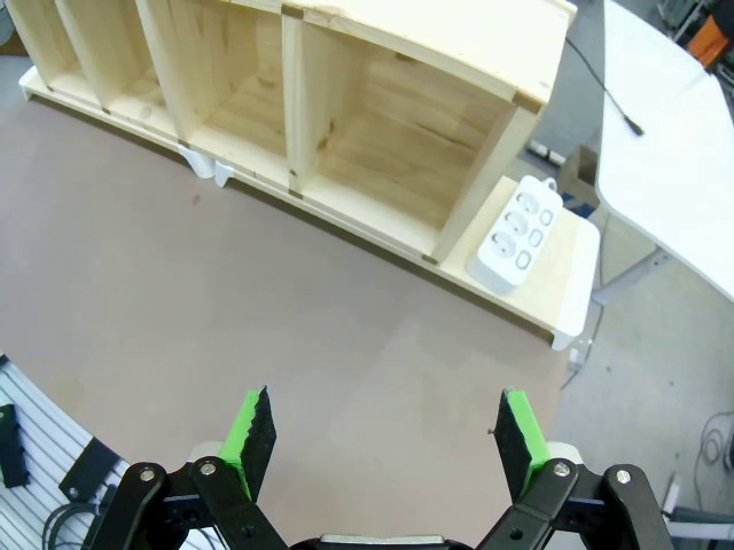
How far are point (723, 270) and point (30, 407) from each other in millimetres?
1447

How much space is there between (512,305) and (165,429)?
0.47 m

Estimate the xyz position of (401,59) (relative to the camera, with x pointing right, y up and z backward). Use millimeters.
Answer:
(43, 289, -475)

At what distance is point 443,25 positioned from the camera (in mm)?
271

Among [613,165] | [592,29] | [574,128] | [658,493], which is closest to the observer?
[613,165]

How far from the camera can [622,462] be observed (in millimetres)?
1382

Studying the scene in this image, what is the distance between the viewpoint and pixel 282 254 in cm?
55.5

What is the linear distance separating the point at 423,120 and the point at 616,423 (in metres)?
1.53

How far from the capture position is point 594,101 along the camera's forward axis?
2.15 m

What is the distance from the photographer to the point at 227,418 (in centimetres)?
46.8

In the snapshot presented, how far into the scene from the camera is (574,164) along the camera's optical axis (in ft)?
5.45

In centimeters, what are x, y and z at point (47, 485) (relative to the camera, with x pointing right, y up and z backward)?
(-55.2, -34.5, -49.6)

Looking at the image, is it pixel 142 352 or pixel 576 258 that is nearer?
pixel 142 352

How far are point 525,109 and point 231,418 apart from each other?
1.478ft

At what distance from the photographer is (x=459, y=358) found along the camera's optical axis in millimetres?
534

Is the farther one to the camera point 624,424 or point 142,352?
point 624,424

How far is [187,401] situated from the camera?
0.47 metres

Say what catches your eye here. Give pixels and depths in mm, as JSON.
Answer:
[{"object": "white table", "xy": [677, 172], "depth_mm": 791}]
